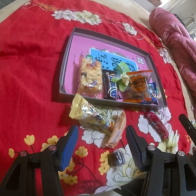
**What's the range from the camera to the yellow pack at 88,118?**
16.8 cm

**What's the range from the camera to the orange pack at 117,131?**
19.0 cm

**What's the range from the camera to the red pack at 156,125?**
25.2 cm

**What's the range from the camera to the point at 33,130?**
14.8 cm

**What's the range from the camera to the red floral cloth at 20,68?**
18.0 cm

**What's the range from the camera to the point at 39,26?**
23.7 cm

